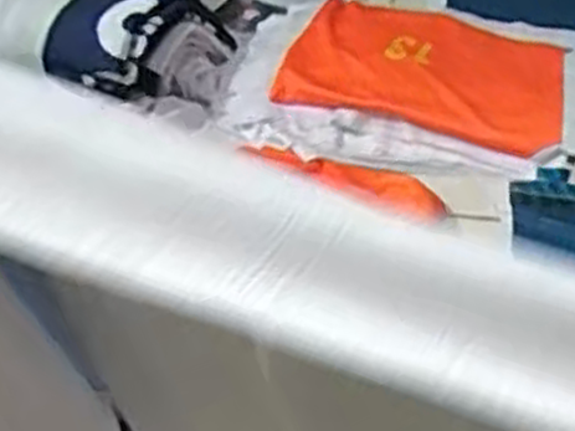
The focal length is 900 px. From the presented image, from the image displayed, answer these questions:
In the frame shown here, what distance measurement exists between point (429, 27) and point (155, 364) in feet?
2.684

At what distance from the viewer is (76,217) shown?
305 mm

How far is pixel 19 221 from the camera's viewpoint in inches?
12.29

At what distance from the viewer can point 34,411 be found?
62.1cm

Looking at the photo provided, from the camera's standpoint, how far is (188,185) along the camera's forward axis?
0.292 metres

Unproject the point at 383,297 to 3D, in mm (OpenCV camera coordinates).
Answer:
(27, 23, 254)

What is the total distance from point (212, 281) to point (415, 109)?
91.4 cm

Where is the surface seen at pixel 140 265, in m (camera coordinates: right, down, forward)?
(-0.044, 0.016, 0.293)

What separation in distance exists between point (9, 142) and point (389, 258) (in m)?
0.149

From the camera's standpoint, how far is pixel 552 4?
1614mm

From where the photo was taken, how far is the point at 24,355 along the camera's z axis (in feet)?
1.953

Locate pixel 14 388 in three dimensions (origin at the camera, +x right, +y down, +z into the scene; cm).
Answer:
(-16.7, 11.0, 60.6)

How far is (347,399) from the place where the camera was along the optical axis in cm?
51.1

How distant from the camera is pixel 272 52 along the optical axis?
1333mm

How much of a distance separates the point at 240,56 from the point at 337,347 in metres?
1.098

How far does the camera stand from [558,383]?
22.7cm
